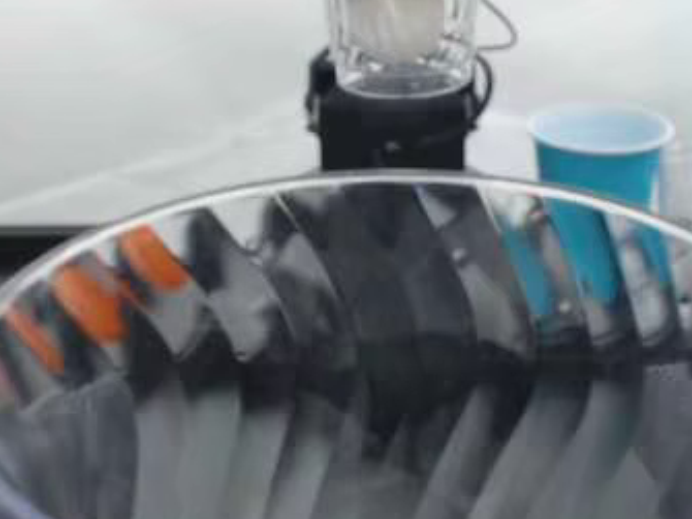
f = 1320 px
[request] distance from camera to the point at column 579, row 19? No need to be exact.
[reply] 104 cm
[request] Now find how far the blue cup at column 600, row 162 is from the point at column 224, row 100. No need to be exact.
[reply] 39 cm
[request] Is the point at column 616, row 89 nearer to the camera than the blue cup at column 600, row 162, or the other way round?
[reply] the blue cup at column 600, row 162
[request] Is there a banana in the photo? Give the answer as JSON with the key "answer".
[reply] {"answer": "no"}
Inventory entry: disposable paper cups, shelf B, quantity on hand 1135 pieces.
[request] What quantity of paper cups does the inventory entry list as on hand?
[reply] 1135 pieces
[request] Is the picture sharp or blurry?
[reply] The picture is blurry, with soft edges throughout.
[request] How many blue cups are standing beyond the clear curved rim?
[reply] There is one blue cup.
[request] What depth would a depth sensor at the camera report for the point at column 151, row 100? No need to be exact.
[reply] 108 cm
